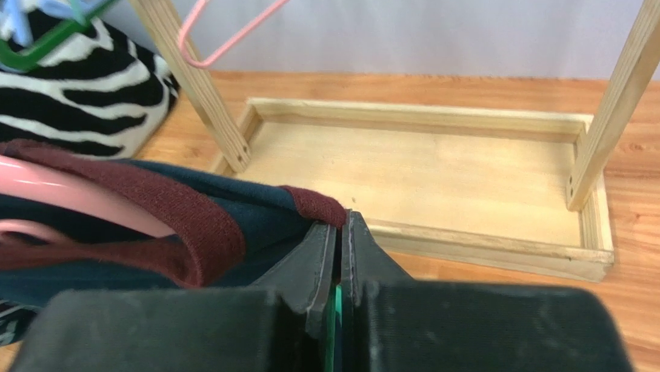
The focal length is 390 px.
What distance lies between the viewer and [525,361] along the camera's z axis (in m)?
0.030

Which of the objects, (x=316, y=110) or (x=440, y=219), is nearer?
(x=440, y=219)

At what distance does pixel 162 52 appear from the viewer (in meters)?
0.495

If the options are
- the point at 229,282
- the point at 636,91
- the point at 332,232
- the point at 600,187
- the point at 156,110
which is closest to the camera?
the point at 332,232

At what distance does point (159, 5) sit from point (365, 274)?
0.496 m

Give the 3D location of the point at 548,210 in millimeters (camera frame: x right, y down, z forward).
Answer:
(298, 34, 524)

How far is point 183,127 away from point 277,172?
265 millimetres

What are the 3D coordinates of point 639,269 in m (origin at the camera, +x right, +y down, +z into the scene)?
(0.374, 0.101, 0.462)

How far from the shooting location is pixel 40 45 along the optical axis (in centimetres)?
32.3

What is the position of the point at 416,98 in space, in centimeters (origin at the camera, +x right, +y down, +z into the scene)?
(16.0, -16.1, 71.2)

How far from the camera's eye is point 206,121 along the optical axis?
0.588 m

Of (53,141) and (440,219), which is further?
(53,141)

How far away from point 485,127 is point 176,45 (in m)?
0.467

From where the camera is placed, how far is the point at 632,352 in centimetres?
41.5

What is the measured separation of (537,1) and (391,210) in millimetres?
390

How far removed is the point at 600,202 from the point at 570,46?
299 millimetres

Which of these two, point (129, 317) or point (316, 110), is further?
point (316, 110)

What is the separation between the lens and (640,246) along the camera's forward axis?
47.8 centimetres

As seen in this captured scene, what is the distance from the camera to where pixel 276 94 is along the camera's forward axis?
80.2 centimetres

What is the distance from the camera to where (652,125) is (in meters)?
0.577

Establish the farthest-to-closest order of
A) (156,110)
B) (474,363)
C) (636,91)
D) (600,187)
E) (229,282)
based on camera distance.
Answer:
(156,110) > (600,187) > (636,91) > (229,282) > (474,363)

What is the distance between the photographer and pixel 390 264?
0.094 m

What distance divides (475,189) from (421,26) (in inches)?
11.91
